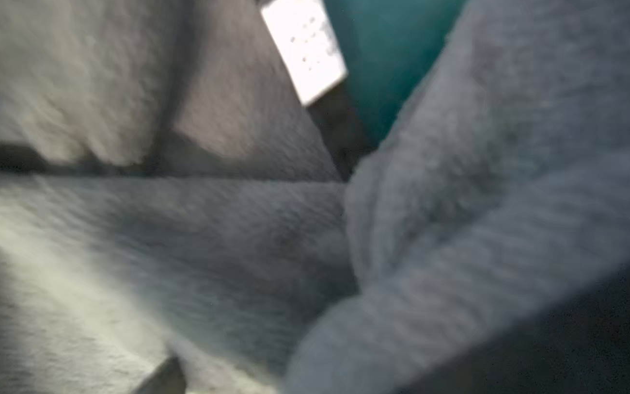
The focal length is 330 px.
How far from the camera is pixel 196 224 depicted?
0.288ft

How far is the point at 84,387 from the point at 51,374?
1.1cm

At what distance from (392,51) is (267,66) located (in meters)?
0.030

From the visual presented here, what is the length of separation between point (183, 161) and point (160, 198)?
1.1cm

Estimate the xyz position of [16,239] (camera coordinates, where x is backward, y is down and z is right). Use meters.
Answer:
(-0.081, 0.010, -0.073)

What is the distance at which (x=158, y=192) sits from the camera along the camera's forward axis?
8.6 cm

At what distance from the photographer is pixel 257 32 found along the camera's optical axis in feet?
0.249

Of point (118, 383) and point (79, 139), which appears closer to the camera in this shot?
point (79, 139)

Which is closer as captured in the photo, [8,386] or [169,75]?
[169,75]

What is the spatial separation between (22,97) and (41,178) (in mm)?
20

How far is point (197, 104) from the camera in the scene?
81mm

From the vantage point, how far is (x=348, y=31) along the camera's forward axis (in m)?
0.076

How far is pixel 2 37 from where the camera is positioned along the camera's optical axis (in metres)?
0.069

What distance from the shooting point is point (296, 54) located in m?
0.076

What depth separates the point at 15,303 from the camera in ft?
0.332

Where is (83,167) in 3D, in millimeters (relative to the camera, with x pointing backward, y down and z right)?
(-85, -7, -60)

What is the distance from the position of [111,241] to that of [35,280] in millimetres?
39

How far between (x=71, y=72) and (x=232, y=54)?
3.5 centimetres

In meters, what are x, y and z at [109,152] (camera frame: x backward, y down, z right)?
(-0.081, -0.010, -0.051)

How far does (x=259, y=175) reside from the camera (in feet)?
0.285

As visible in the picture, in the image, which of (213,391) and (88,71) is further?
(213,391)
